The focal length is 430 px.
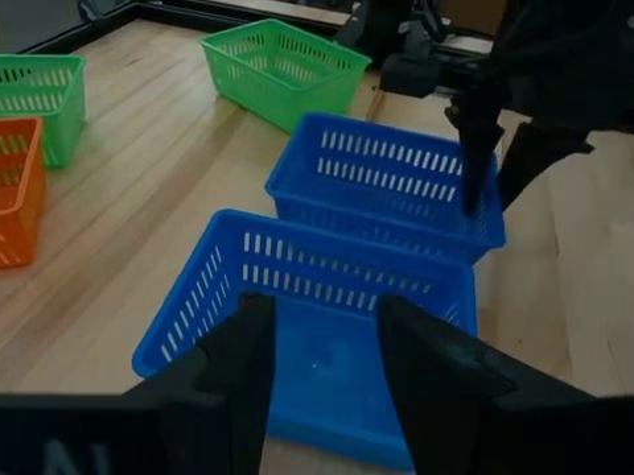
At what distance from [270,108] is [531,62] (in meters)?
0.271

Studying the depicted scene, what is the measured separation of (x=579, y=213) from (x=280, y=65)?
0.381 meters

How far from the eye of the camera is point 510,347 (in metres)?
0.291

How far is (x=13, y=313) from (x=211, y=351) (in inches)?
10.12

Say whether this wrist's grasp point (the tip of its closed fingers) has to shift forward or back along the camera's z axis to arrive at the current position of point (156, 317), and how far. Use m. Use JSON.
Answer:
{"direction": "forward", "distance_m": 0.089}

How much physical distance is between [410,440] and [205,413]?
54mm

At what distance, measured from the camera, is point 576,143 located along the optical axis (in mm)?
285

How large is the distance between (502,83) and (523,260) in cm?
15.4

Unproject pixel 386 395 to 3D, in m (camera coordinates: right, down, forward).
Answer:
(0.040, 0.092, 0.250)

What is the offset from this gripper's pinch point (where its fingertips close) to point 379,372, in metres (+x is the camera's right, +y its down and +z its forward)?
(0.033, 0.061, 0.150)

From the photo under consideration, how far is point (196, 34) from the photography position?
0.622 metres

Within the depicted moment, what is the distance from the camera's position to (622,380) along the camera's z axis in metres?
0.284

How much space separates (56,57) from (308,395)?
39.3cm

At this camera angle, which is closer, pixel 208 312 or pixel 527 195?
pixel 208 312

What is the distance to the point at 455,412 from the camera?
2.71 inches

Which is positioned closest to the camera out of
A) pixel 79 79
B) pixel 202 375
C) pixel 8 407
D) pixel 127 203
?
pixel 8 407

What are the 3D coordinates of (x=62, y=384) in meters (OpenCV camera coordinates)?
(-0.143, 0.083, 0.231)

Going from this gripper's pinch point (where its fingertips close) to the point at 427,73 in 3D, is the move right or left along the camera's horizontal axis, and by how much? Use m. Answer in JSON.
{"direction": "right", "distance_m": 0.066}

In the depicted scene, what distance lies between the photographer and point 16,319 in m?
0.255

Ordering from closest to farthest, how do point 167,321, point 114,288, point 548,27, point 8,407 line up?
point 8,407
point 167,321
point 548,27
point 114,288

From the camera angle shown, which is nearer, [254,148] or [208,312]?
[208,312]

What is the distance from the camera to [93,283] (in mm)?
283

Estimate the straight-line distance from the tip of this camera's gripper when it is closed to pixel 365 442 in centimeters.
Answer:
10.7

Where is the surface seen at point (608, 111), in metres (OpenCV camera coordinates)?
(0.146, -0.063, 0.222)

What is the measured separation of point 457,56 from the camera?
0.593m

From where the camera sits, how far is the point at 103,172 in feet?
1.211

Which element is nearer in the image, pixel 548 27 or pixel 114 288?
pixel 548 27
